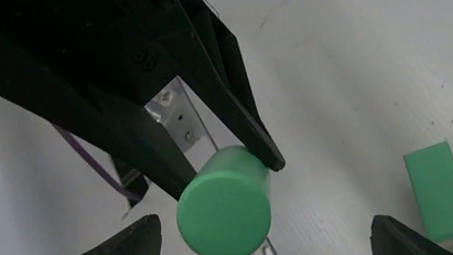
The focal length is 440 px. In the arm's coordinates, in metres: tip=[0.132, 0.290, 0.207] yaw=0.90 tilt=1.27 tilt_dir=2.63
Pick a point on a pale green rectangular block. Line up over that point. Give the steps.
Pale green rectangular block: at (443, 194)
Where the gripper would land: (269, 214)
Gap right in the image ≈ 0.047 m
Gap up in the image ≈ 0.039 m
Image right, in the arm's axes = (cos(yaw), sin(yaw)) = (cos(0.90), sin(0.90)) = (0.622, 0.783)
Image up, in the arm's axes = (-sin(yaw), cos(yaw)) = (-0.783, 0.622)
Move = gap right · image right + gap up · image up = 0.047 · (0.622, 0.783) + 0.039 · (-0.783, 0.622) = (-0.001, 0.061) m
New position = tip + move = (0.132, 0.290) + (-0.001, 0.061) = (0.131, 0.351) m
Distance to move = √((-0.001)² + 0.061²) = 0.061 m
Already lined up (within 0.02 m)? 0.061 ≥ 0.02, so no
